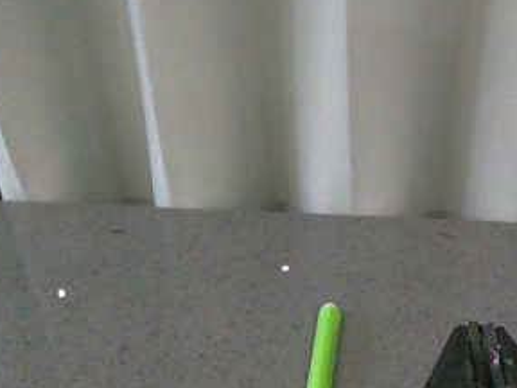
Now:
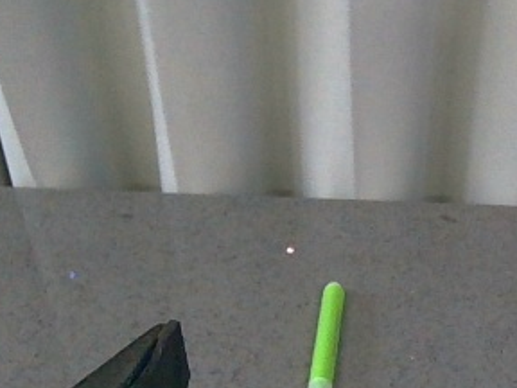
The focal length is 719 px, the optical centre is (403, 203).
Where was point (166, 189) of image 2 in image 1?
[159, 203]
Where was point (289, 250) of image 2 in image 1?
[285, 268]
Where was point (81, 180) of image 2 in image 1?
[72, 193]
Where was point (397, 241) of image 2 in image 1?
[395, 259]
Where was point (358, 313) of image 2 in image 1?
[354, 335]
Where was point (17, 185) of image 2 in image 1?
[6, 199]
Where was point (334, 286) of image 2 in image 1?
[330, 307]
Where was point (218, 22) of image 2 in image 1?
[212, 34]
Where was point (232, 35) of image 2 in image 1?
[227, 47]
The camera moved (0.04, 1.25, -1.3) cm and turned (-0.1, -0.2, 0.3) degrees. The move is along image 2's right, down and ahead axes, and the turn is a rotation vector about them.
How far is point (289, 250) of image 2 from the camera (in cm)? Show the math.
Same point in image 1: (285, 268)
Lens distortion: small
Without the rotation = (285, 268) rotated by (0.1, 0.2, -0.3) degrees = (288, 267)
Shift in y = 267 - 250 = 17 px
Pixels from centre = 267 - 203 = 64 px
Depth = (focal length * move down - pixels from centre * move ahead) / shift = (719 * 1.25 - 64 * (-1.3)) / 17 = (898.75 - (-83.2)) / 17 = 981.95 / 17 = 57.8 cm
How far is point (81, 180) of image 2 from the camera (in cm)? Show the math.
Same point in image 1: (72, 193)
Lens distortion: small
Without the rotation = (72, 193) rotated by (0.1, 0.2, -0.3) degrees = (75, 193)
Shift in y = 193 - 180 = 13 px
Pixels from centre = 193 - 203 = -10 px
Depth = (focal length * move down - pixels from centre * move ahead) / shift = (719 * 1.25 - (-10) * (-1.3)) / 13 = (898.75 - 13) / 13 = 885.75 / 13 = 68.1 cm
